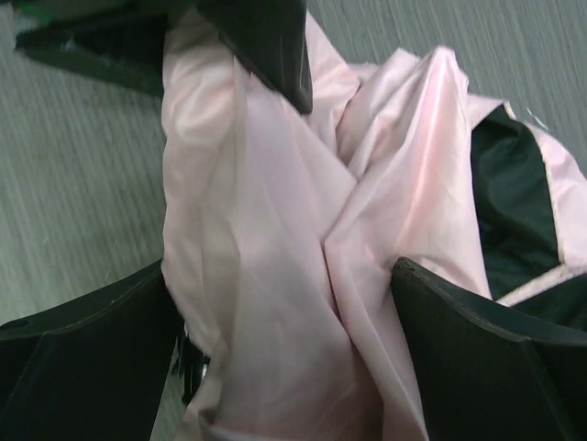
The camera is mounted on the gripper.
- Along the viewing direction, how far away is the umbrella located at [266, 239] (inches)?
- It's roughly 4.0 in from the lens.
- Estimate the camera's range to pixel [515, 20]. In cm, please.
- It's roughly 23.9 cm from the lens.
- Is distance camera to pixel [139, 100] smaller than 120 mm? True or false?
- False
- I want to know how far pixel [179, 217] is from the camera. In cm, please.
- About 11.3 cm.
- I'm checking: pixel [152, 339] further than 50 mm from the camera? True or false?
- True
